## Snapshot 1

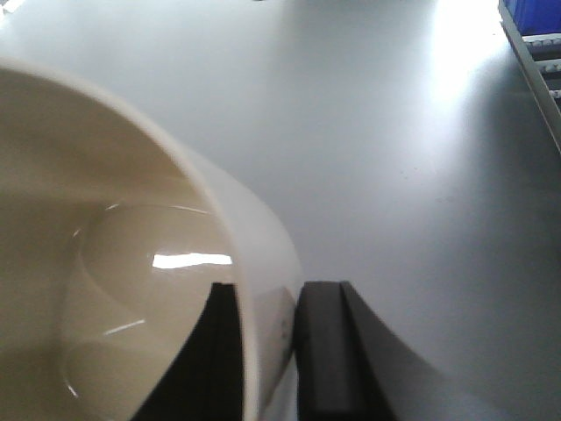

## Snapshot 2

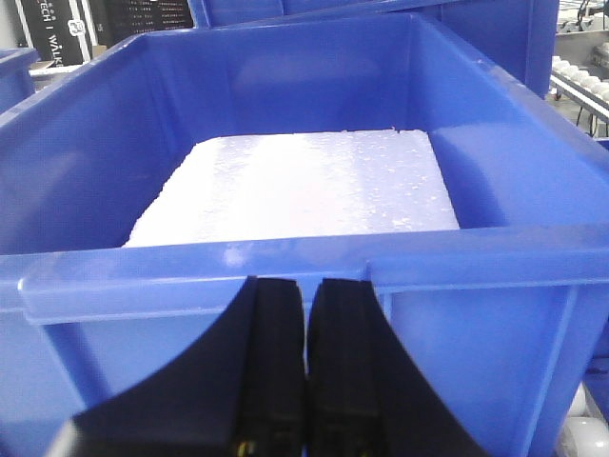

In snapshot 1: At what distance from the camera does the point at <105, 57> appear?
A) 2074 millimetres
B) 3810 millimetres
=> A
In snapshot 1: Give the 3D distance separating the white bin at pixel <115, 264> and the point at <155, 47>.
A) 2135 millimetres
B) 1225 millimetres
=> A
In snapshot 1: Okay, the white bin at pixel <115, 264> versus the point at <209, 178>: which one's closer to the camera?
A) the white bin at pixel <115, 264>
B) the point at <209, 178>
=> B
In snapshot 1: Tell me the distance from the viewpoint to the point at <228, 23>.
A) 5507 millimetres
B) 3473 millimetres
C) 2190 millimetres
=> C
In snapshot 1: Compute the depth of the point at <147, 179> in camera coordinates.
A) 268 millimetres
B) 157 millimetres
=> B
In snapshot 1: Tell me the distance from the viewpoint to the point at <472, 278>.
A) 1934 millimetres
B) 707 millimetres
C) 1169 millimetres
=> C
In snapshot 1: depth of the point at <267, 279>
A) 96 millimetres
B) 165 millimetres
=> A
